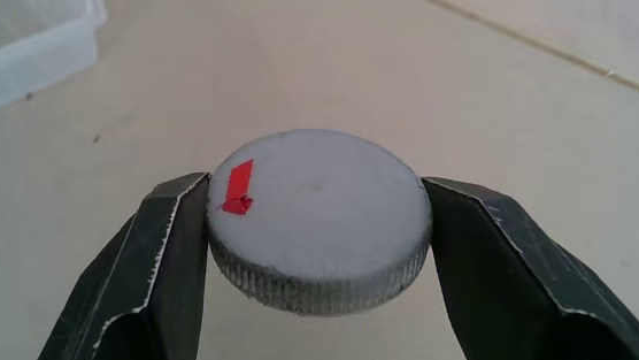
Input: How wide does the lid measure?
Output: 4.3cm
